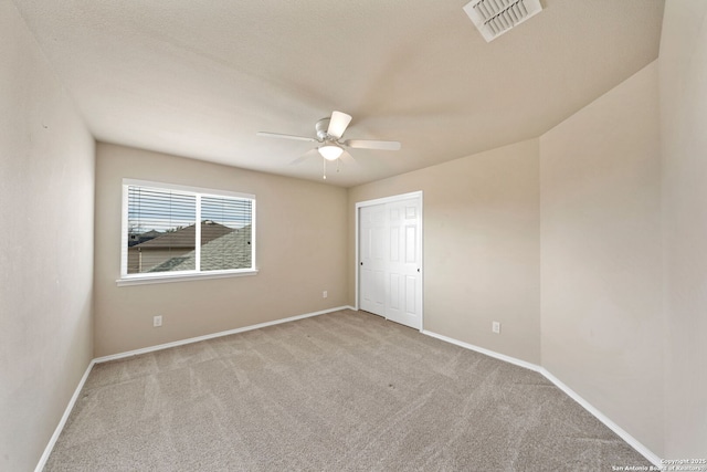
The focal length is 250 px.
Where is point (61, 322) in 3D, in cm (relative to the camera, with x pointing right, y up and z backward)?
(-207, -61, -178)

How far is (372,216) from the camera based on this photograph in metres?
4.54

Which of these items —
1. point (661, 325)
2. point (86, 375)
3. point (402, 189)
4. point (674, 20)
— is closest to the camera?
point (674, 20)

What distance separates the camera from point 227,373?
2.52m

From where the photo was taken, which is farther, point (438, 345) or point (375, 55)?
point (438, 345)

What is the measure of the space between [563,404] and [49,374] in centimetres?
369

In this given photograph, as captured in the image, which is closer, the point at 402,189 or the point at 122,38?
the point at 122,38

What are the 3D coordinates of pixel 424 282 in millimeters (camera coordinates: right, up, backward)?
(1029, -670, -3637)

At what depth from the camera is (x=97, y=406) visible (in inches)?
78.7

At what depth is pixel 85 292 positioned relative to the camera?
2367 millimetres

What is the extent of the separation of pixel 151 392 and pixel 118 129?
2.43m

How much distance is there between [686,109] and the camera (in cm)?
112

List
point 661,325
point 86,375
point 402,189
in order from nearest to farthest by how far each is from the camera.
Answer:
1. point 661,325
2. point 86,375
3. point 402,189

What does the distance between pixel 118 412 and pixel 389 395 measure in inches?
83.8

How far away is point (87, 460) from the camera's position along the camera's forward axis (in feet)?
5.00

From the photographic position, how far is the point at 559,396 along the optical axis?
84.8 inches

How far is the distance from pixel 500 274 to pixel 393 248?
165 centimetres

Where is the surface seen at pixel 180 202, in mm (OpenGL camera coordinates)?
(-2239, 429, -3262)

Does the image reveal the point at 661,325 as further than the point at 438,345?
No

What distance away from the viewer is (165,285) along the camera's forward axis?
309 centimetres

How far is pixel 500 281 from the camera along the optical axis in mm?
2867

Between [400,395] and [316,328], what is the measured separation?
6.11 ft

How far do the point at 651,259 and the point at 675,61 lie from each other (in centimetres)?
111
